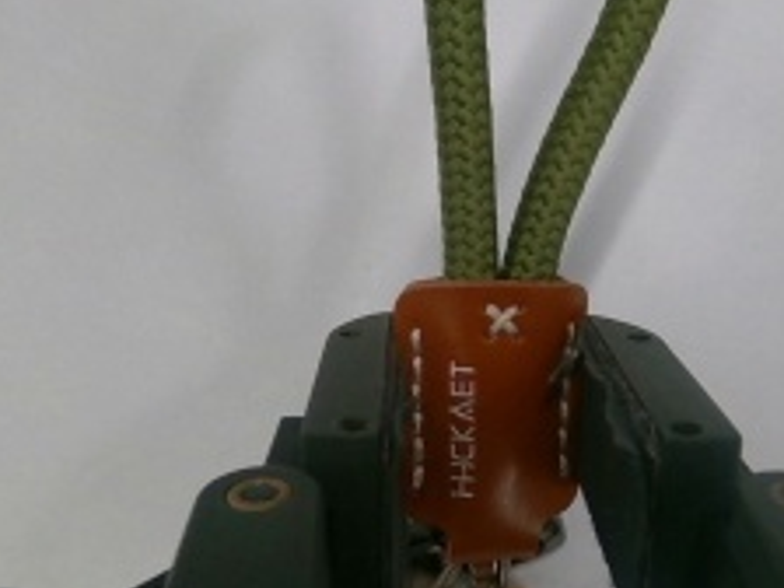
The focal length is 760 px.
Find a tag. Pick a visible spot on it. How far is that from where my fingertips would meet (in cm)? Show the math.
Where the fingertips would meet: at (474, 359), depth: about 10.8 cm
Tag: at (484, 330), depth: about 9.9 cm
Ahead = object depth - fingertip depth = 9.9 - 10.8 = -0.9 cm
Right of the fingertips: about 0.1 cm
Down from the fingertips: about -0.3 cm
Distance = sqrt(ahead^2 + right^2 + down^2) = sqrt((-0.9)^2 + 0.1^2 + (-0.3)^2) = 1.0 cm
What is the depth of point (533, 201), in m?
0.10
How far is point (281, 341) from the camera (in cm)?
14.2
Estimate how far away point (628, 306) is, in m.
0.14
